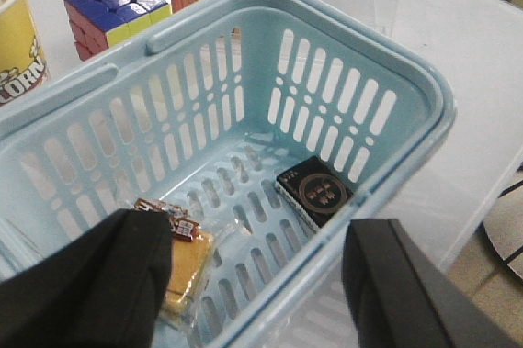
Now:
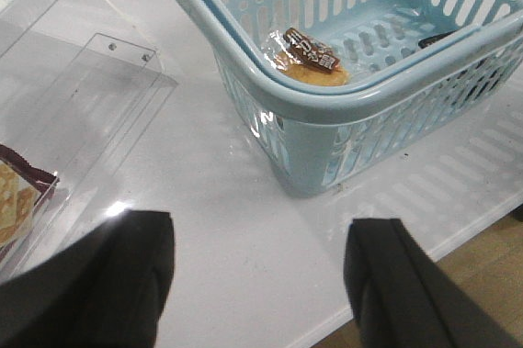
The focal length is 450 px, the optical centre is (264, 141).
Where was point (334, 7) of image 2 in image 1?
[184, 153]
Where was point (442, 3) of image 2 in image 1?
[291, 130]
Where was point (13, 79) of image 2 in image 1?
out of view
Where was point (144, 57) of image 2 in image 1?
out of view
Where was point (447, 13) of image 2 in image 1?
[297, 139]
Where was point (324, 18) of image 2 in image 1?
[176, 166]
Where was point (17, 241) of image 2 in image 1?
out of view
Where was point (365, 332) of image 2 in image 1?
on the gripper
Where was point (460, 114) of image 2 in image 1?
hidden
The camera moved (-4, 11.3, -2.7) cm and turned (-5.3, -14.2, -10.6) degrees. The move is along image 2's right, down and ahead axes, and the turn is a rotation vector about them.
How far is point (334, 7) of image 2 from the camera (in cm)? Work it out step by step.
Match in image 1: (184, 153)
Lens distortion: small
With the camera's turn undone = (184, 153) rotated by (5.3, 14.2, 10.6) degrees = (299, 107)
Disparity in y = 107 - 7 = 100 px
Pixels from centre = 107 - 141 = -34 px
Depth = (focal length * move down - pixels from centre * move ahead) / disparity = (450 * 11.3 - (-34) * (-2.7)) / 100 = (5085 - 91.8) / 100 = 4993.2 / 100 = 49.9 cm
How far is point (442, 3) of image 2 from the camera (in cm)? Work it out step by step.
Match in image 1: (291, 130)
Lens distortion: small
With the camera's turn undone = (291, 130) rotated by (5.3, 14.2, 10.6) degrees = (413, 103)
Disparity in y = 103 - 3 = 100 px
Pixels from centre = 103 - 141 = -38 px
Depth = (focal length * move down - pixels from centre * move ahead) / disparity = (450 * 11.3 - (-38) * (-2.7)) / 100 = (5085 - 102.6) / 100 = 4982.4 / 100 = 49.8 cm
